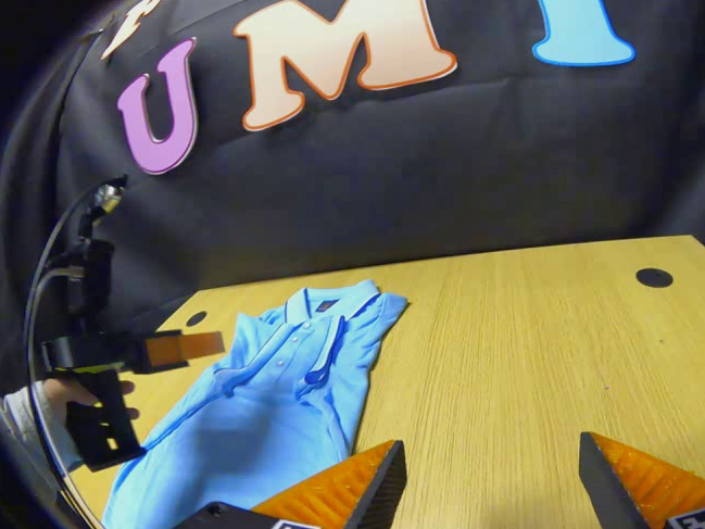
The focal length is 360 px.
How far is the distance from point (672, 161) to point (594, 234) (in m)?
0.21

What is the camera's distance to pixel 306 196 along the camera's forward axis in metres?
0.61

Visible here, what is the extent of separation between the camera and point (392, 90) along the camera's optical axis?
0.48 m

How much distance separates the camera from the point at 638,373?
0.730 ft

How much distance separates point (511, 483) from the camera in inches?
7.56

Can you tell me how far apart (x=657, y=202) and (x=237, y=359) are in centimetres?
74.5

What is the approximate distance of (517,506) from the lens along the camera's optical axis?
17.2 centimetres

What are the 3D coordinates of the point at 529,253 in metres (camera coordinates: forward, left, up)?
(0.499, -0.277, 0.023)

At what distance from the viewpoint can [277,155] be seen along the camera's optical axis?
0.58 m

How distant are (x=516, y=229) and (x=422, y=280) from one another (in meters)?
0.18

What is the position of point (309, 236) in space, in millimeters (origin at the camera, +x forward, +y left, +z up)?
(652, 84, 59)

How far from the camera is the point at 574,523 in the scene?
0.14 meters

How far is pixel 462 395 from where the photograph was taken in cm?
29.6

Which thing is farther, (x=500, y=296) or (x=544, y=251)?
(x=544, y=251)

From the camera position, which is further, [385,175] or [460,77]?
[385,175]

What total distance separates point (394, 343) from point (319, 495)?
0.33m

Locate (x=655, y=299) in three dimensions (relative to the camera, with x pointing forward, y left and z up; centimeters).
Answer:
(29.2, -35.0, -4.1)

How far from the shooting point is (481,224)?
536 millimetres

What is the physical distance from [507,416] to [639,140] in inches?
20.14

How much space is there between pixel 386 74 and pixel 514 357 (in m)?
0.49

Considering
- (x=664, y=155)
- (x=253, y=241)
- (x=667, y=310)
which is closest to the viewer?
(x=667, y=310)

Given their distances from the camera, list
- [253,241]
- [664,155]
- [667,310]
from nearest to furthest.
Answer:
[667,310]
[664,155]
[253,241]

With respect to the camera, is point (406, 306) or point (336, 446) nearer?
point (336, 446)
